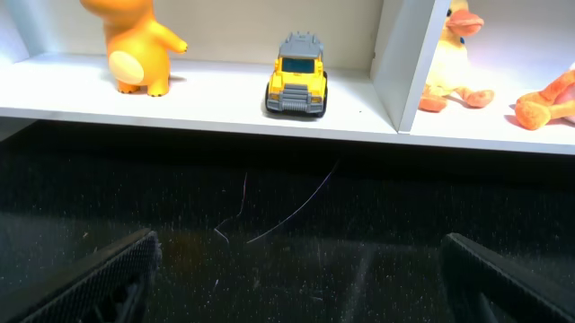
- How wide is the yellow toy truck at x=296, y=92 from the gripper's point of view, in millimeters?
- 53 millimeters
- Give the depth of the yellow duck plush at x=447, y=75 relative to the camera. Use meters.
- 0.333 meters
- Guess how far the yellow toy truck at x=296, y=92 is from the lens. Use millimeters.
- 280 millimeters
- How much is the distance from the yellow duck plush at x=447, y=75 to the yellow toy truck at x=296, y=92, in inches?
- 7.4 inches
